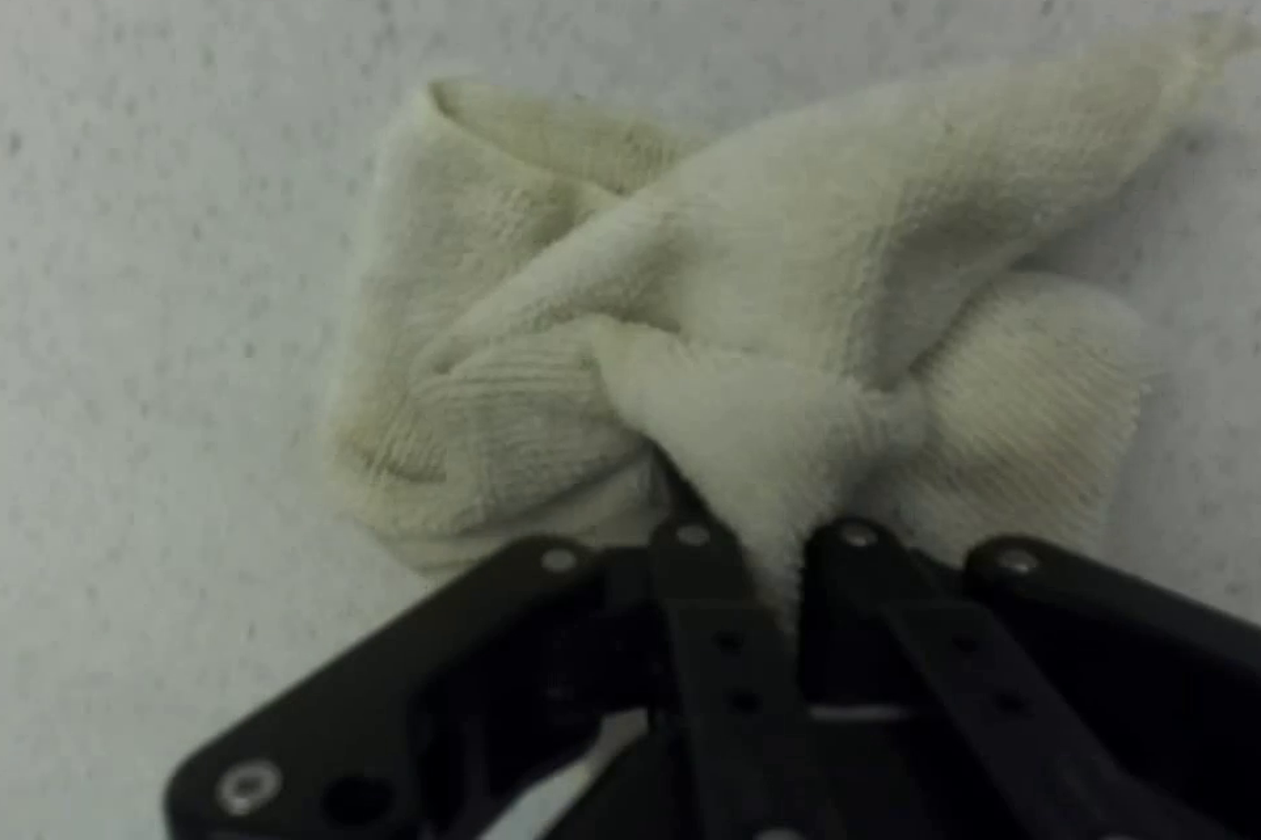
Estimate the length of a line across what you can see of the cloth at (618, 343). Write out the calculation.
True size ≈ 12.7 cm
Opposite edges: (334, 368), (1119, 301)
Size in pixels = √((1119 - 334)² + (368 - 301)²) = 788 px
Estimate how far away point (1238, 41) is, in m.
0.15
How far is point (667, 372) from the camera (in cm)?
14.2
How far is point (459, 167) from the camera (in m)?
0.15
